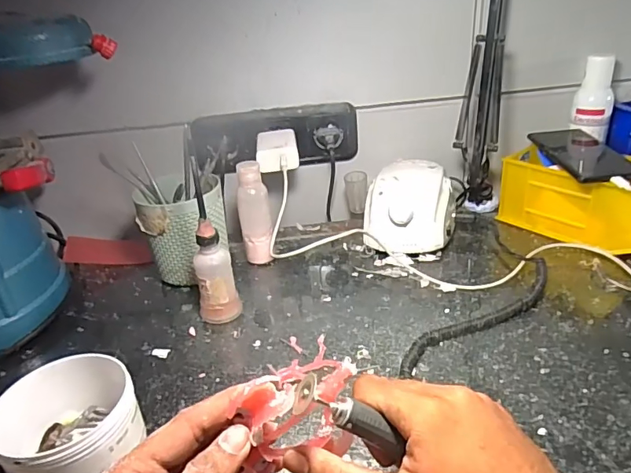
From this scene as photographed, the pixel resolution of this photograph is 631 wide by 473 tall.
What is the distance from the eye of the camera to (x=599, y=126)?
2.139 ft

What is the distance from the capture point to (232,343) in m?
0.470

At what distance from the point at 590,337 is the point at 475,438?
26.8 cm

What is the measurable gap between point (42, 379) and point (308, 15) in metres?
0.482

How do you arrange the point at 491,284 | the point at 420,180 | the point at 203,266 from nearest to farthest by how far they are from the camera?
the point at 203,266 → the point at 491,284 → the point at 420,180

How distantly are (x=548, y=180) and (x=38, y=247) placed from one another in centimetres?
58.1

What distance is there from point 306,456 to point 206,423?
0.057 meters

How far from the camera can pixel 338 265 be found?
1.911 ft

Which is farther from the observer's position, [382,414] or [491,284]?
[491,284]

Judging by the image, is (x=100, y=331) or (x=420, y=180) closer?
(x=100, y=331)

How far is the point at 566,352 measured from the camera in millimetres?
428

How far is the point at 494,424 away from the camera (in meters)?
0.249

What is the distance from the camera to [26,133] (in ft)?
1.888

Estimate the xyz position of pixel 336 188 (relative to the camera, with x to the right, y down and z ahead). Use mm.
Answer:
(31, -70, 701)

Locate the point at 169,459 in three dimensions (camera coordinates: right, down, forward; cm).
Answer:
(-7.6, 11.6, 25.1)

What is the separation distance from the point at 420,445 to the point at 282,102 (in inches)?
19.57

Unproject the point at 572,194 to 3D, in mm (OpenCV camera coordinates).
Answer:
(298, -49, 559)

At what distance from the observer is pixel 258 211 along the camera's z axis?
570mm

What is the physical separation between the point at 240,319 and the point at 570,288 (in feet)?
1.139

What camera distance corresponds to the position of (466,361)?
426 millimetres

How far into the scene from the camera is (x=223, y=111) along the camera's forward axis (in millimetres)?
643

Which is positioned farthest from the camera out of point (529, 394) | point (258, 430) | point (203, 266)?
point (203, 266)

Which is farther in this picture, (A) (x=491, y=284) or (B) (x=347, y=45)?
(B) (x=347, y=45)
